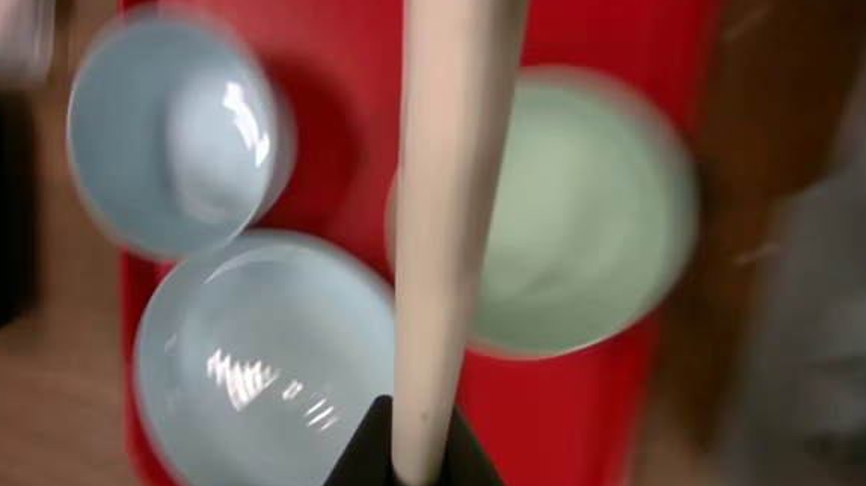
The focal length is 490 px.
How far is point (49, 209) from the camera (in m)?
0.32
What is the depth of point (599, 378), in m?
0.25
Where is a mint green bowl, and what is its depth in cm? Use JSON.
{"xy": [593, 218], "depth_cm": 24.0}
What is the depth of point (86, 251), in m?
0.32
